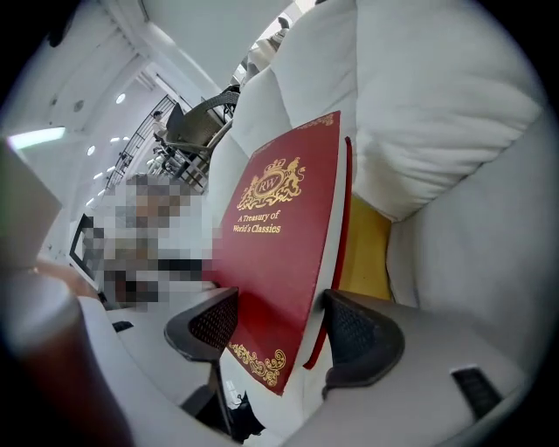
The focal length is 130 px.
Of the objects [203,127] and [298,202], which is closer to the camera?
[298,202]

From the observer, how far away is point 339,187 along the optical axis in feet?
0.307

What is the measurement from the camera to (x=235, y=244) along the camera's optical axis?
12.4 centimetres

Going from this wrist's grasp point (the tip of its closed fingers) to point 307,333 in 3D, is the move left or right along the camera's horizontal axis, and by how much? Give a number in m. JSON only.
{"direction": "right", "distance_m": 0.023}

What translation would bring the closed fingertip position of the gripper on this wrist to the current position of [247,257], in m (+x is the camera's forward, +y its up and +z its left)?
(0.003, 0.025, 0.021)

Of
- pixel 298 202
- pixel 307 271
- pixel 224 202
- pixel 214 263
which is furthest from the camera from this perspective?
pixel 224 202

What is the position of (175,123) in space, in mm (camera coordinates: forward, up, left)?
(602, 668, 688)

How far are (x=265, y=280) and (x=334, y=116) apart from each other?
0.174 m

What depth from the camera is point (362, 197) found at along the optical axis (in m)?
0.221

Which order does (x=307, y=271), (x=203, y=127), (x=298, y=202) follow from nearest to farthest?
(x=307, y=271), (x=298, y=202), (x=203, y=127)

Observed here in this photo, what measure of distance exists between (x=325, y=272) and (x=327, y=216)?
36 mm

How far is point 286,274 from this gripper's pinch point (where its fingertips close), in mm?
32

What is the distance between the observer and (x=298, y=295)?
73mm

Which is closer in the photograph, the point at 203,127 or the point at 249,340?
the point at 249,340

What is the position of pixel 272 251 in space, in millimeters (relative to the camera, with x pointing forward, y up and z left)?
(99, -20, 6)

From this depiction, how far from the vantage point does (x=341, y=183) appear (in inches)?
3.76

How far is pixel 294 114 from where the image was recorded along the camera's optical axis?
0.238 meters

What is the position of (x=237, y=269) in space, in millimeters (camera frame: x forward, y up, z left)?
(112, -40, 39)

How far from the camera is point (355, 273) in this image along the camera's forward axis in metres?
0.190

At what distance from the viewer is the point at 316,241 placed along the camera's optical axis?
8.1cm

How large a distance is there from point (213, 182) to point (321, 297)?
47.8cm

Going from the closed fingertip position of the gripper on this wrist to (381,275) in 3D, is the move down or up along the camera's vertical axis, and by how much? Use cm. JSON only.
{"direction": "down", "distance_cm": 2.7}

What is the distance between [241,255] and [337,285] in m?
0.083

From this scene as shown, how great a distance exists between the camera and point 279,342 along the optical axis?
6.8 cm

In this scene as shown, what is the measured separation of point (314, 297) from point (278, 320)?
3.0 centimetres

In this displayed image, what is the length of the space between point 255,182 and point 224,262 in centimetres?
9.0

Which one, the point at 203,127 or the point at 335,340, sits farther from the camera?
the point at 203,127
